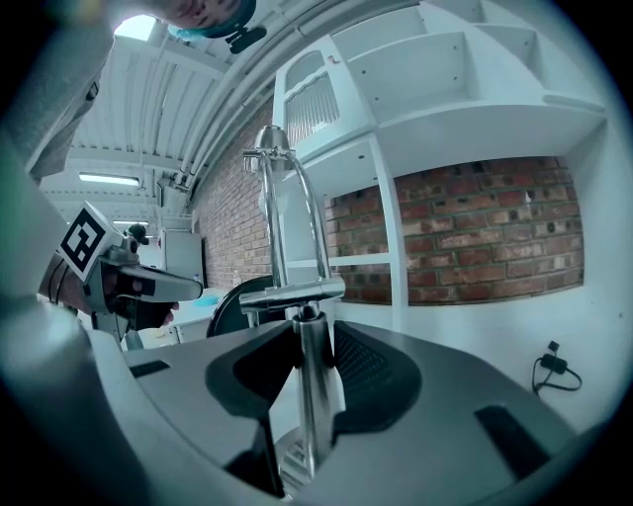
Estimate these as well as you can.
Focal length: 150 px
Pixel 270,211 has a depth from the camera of 0.098 m.
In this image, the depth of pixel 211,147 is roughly 1.389 m.
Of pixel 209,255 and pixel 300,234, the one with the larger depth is pixel 209,255.
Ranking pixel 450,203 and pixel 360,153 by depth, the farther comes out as pixel 450,203.
